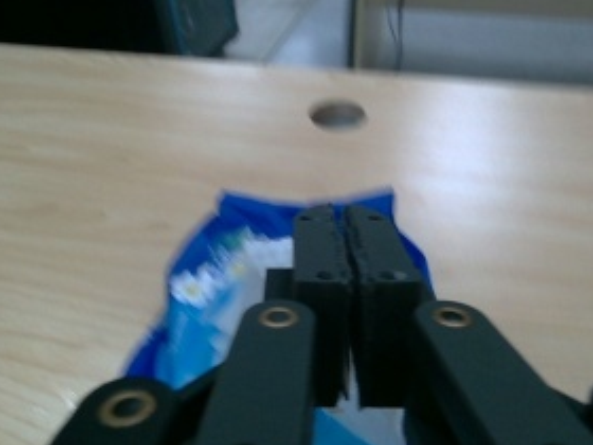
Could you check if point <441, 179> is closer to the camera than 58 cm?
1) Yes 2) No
1) Yes

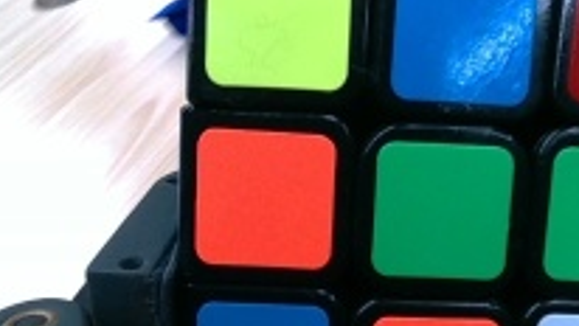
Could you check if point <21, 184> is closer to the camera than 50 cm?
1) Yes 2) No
1) Yes

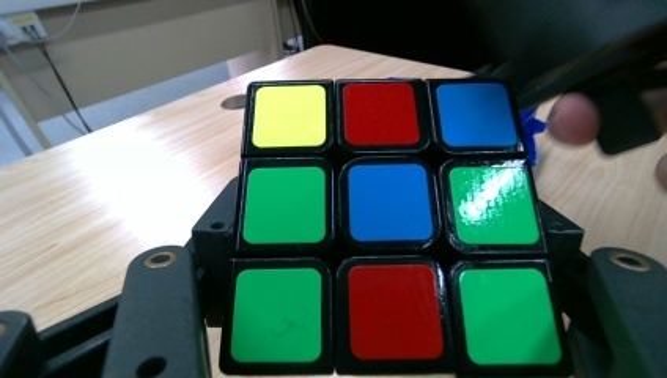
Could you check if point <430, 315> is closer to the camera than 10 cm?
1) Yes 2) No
1) Yes

